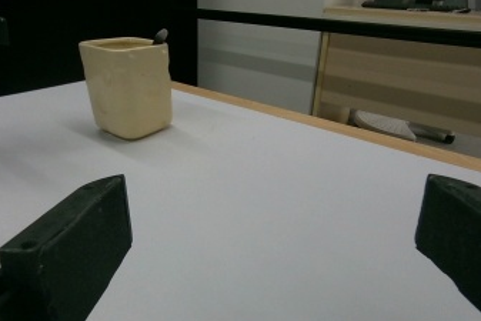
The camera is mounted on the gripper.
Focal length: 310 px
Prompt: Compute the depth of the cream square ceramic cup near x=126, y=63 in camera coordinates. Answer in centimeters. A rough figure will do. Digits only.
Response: 34

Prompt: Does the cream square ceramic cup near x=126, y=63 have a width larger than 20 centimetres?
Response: no

